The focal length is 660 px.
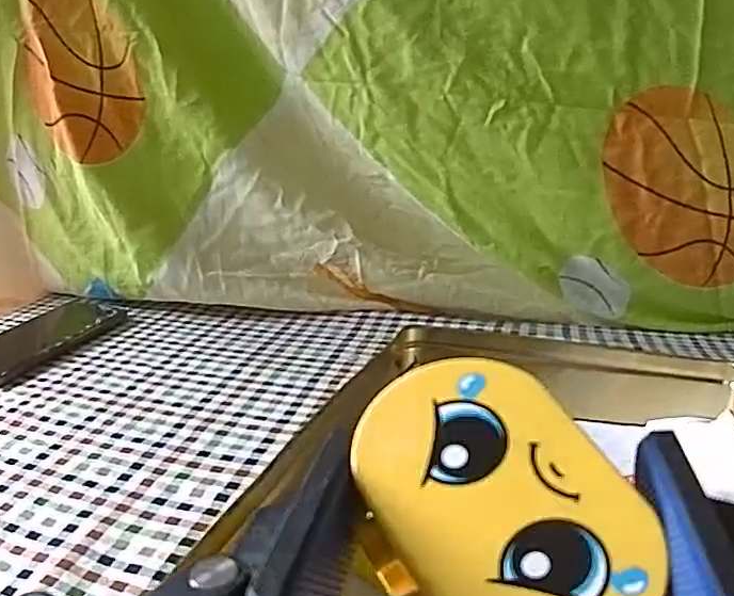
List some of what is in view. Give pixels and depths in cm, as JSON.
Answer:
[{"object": "yellow face case", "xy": [513, 517], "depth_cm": 9.5}]

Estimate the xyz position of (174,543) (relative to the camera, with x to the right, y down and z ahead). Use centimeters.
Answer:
(-8.5, 10.2, 25.5)

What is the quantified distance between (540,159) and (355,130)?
14.3cm

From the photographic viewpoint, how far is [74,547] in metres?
0.244

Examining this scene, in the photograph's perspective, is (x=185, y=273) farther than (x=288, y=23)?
Yes

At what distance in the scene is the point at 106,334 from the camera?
0.497 metres

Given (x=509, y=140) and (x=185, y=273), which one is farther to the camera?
(x=185, y=273)

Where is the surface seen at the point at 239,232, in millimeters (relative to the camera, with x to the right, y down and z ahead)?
(-106, -52, 529)

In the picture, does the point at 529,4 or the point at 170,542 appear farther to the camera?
the point at 529,4

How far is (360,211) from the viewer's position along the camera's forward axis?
0.518m

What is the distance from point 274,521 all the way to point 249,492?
12.1 cm

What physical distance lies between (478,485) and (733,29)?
1.538 feet

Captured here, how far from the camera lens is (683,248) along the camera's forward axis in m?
0.465

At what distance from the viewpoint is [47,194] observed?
52.9 centimetres

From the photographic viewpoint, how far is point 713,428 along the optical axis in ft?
1.032

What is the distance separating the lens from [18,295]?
1.923 feet

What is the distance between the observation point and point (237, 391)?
0.405 meters

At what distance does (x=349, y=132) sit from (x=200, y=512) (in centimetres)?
31.8
